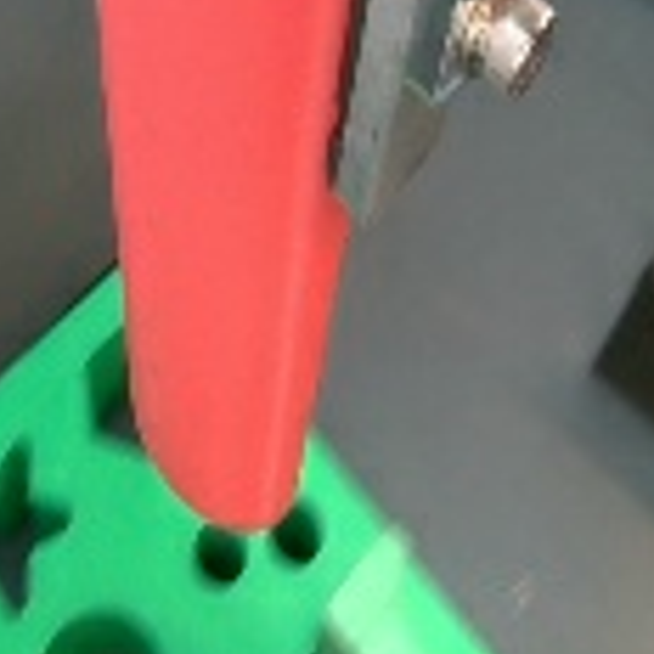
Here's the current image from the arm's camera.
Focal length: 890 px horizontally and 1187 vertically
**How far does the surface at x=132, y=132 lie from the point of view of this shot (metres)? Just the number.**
0.146

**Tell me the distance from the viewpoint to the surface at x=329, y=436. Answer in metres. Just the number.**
0.447

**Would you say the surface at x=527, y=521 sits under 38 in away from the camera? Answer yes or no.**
Yes.

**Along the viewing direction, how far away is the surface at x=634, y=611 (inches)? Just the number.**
17.0

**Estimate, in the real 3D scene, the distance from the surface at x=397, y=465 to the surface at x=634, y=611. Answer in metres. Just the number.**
0.112

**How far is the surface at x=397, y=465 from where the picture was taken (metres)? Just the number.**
0.445

